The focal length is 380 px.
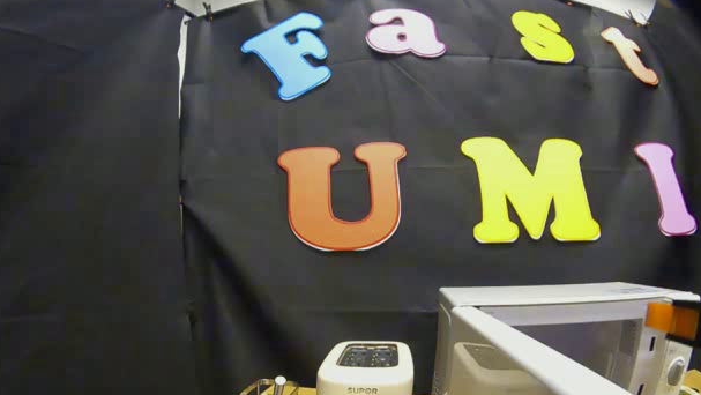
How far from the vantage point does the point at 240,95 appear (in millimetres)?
970

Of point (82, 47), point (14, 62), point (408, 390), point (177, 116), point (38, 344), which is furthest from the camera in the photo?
point (177, 116)

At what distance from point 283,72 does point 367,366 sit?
2.881 feet

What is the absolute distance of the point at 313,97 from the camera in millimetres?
949

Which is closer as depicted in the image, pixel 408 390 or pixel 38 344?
pixel 408 390

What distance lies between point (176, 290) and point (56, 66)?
68.7 centimetres

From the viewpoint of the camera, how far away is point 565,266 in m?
0.765

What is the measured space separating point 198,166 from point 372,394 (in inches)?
31.34

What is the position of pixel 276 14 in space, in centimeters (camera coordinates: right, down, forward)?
(-17.7, -67.5, 103.6)

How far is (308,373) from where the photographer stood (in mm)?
764

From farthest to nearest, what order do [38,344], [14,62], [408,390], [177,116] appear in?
1. [177,116]
2. [14,62]
3. [38,344]
4. [408,390]

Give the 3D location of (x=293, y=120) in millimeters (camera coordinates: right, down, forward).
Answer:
(-134, -228, 935)

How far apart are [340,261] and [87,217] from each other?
0.564 m

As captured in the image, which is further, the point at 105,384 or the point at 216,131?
the point at 216,131

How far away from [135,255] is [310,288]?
407 millimetres

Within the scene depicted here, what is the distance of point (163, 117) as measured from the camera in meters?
0.860

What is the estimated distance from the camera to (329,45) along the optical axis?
98.6 cm

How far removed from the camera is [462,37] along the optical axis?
37.70 inches

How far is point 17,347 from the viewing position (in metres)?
0.397

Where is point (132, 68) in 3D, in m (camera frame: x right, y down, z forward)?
(-0.519, -0.419, 0.795)

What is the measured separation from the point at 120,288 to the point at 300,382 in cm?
49.0

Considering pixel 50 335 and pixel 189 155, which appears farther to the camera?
pixel 189 155

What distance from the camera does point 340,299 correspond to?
80.4 centimetres
